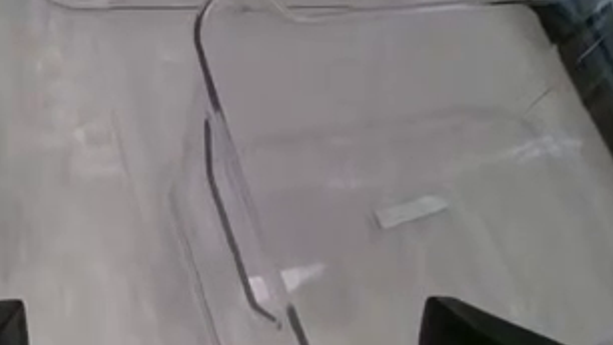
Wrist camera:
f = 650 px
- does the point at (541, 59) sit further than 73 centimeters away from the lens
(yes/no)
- No.
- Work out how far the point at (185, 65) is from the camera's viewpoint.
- Approximately 35.8 centimeters.
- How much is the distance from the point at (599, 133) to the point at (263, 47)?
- Approximately 21.3 centimeters.
